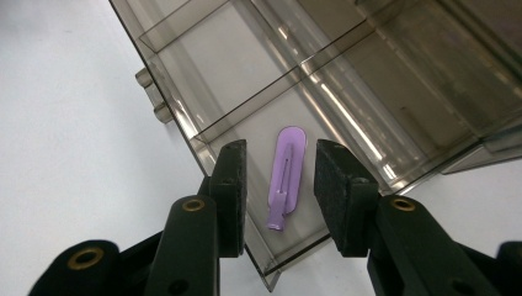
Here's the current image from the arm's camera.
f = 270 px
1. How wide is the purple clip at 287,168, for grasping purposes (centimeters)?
1.4 centimeters.
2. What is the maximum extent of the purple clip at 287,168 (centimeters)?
5.3 centimeters.
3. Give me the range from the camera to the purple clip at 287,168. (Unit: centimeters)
13.8 centimeters.
